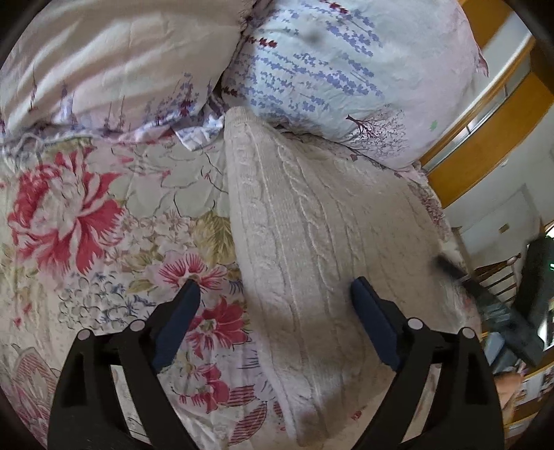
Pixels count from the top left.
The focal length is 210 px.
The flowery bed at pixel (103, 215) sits 110 mm from the camera.
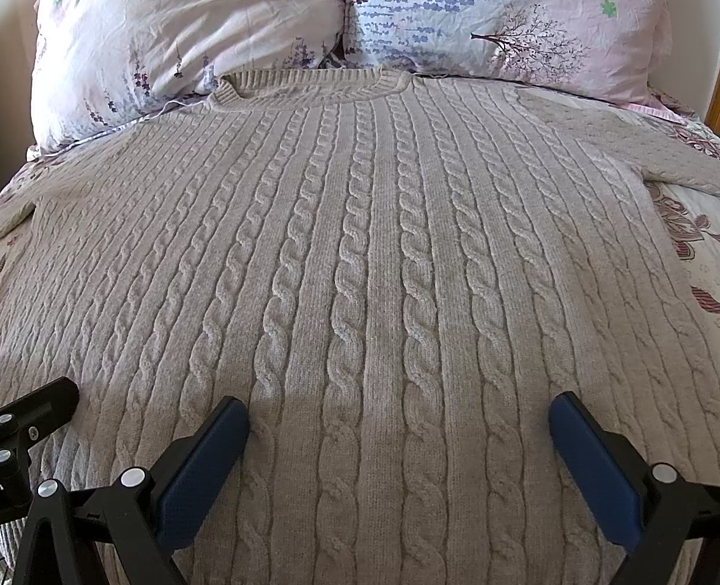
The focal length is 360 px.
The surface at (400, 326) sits 129 mm from the camera.
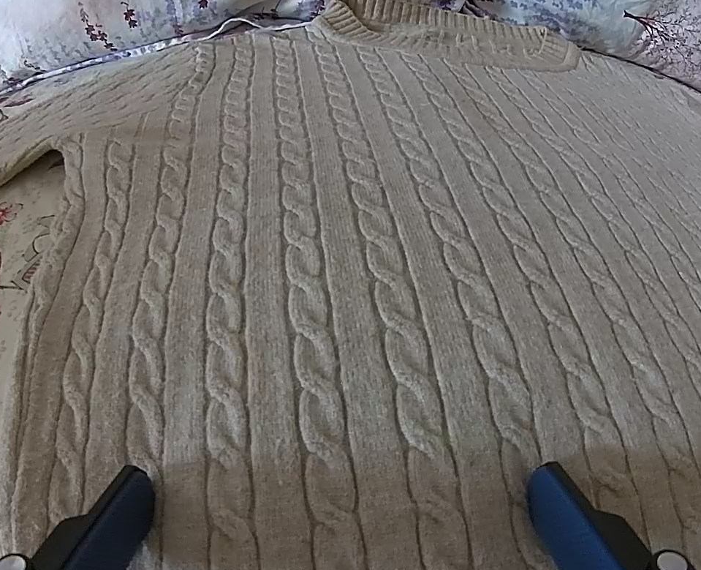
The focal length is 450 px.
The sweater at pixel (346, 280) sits 147 mm from the camera.
